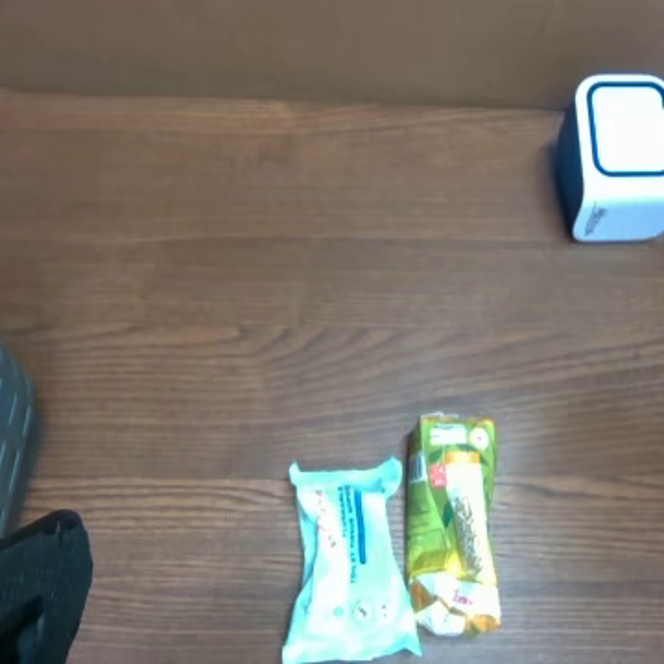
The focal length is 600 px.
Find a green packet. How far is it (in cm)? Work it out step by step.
Position in the image: (454, 441)
Edges: (409, 525), (488, 523)
Span in pixels = sqrt((488 - 409)^2 + (525 - 523)^2) = 79 px
Real span: about 5.2 cm
Depth = focal length * real span / span in pixels = 600 * 5.2 / 79 = 39.5 cm
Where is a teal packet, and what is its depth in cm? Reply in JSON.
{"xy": [351, 626], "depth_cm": 36.6}
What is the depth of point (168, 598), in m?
0.389
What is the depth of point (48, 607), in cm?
8.5
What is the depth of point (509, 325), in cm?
49.4
